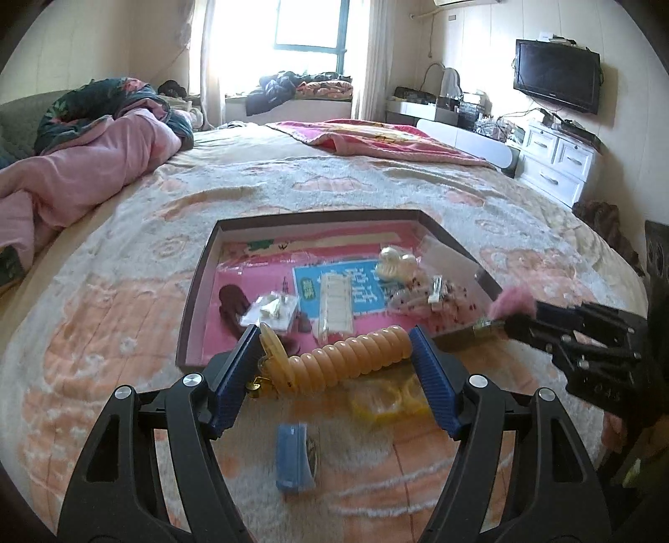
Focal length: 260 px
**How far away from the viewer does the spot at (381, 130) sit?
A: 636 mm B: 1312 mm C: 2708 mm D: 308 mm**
B: 1312 mm

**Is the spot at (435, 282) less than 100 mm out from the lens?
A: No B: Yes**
A: No

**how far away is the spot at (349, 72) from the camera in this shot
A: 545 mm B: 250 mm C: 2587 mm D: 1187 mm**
C: 2587 mm

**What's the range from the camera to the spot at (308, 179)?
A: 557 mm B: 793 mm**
A: 557 mm

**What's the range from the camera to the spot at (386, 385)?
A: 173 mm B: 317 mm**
A: 173 mm

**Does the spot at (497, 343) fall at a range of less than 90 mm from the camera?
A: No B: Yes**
A: No

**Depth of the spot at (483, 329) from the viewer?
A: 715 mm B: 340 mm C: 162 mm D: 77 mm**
C: 162 mm

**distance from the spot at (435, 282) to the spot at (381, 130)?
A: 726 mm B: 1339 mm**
B: 1339 mm

